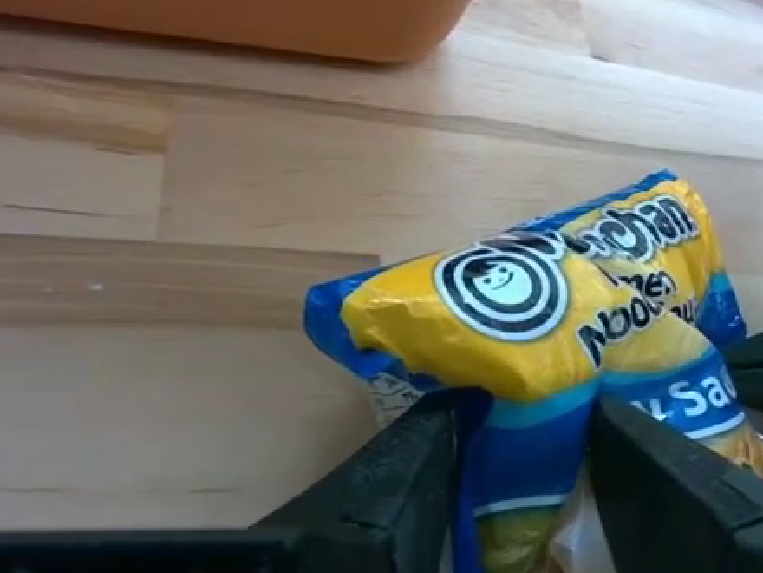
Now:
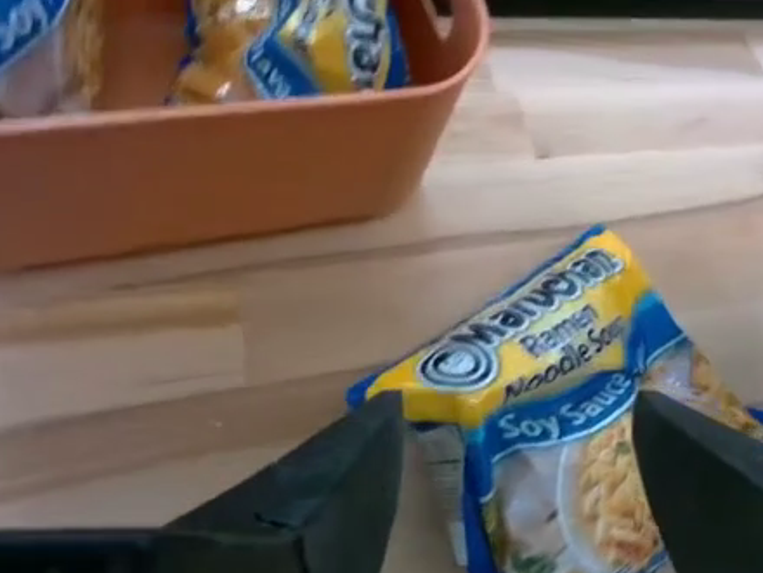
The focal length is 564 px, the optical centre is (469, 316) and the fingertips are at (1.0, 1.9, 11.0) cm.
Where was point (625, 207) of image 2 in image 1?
[686, 139]
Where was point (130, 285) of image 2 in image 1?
out of view
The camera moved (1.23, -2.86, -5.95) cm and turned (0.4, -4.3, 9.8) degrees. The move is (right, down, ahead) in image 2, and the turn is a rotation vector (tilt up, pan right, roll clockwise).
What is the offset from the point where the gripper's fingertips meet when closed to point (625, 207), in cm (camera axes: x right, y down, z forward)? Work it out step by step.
In image 1: (686, 139)
Lens distortion: small
Corrected for the turn = (686, 139) rotated by (-0.4, 4.3, -9.8) degrees = (701, 99)
Disparity in y = 99 − 207 = -108 px
Pixels from centre = 99 − 316 = -217 px
Depth = (focal length × move down − pixels from centre × move ahead) ÷ disparity = (564 × (-2.86) − (-217) × (-5.95)) ÷ (-108) = (-1613.04 − 1291.15) ÷ (-108) = -2904.19 ÷ (-108) = 26.9 cm
Right of the camera = (x − centre x) × depth ÷ focal length = (625 − 469) × 26.9 ÷ 564 = 7.4 cm
Down from the camera = (y − centre y) × depth ÷ focal length = (207 − 316) × 26.9 ÷ 564 = -5.2 cm
Offset = (right, down, depth) − fingertips = (7.4, -5.2, 26.9) − (1.0, 1.9, 11.0) = (6.4, -7.1, 15.9) cm
Between the fingers? no
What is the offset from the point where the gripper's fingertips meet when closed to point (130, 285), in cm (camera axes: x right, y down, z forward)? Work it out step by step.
In image 1: out of view, so can't triangulate
Estimated depth ≈ 20.1 cm
Right of the camera = (x − centre x) × depth ÷ focal length = (130 − 469) × 20.1 ÷ 564 = -12.1 cm
Down from the camera = (y − centre y) × depth ÷ focal length = (285 − 316) × 20.1 ÷ 564 = -1.1 cm
Offset = (right, down, depth) − fingertips = (-12.1, -1.1, 20.1) − (1.0, 1.9, 11.0) = (-13.1, -3.0, 9.1) cm
Between the fingers? no
